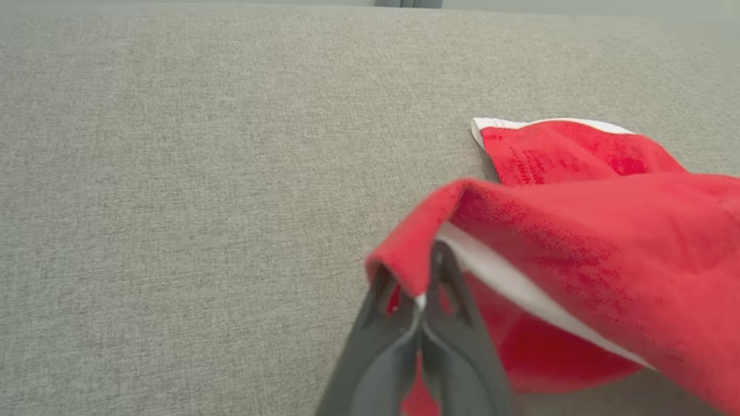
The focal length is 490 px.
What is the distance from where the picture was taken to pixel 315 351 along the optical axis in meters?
0.205

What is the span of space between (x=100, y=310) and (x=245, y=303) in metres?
0.058

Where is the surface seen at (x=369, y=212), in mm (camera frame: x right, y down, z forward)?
(0, 2, 252)

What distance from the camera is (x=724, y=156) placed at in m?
0.326

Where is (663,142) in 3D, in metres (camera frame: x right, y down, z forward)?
(0.204, -0.046, 0.324)

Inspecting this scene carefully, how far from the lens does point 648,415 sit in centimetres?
20.7

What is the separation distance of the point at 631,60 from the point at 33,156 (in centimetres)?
42.6

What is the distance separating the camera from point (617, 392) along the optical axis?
8.29 inches

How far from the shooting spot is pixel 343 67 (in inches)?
12.98

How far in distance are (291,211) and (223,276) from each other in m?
0.047

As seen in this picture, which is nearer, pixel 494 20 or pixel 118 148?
pixel 118 148

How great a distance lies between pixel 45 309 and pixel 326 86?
0.194m

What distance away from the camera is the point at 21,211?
230 millimetres

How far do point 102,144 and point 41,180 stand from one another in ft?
0.111

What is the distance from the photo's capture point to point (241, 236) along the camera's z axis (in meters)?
0.234

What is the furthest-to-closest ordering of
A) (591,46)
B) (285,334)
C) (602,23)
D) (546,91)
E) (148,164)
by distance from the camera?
(602,23) > (591,46) > (546,91) > (148,164) > (285,334)

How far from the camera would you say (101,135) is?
0.264 m

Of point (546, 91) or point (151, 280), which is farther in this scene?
point (546, 91)

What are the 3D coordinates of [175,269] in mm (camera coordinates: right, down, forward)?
(-86, 28, 220)

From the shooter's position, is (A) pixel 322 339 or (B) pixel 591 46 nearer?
(A) pixel 322 339

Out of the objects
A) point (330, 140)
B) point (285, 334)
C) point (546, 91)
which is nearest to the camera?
point (285, 334)

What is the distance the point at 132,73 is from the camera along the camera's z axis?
29.9 cm

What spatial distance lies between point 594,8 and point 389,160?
76.1cm
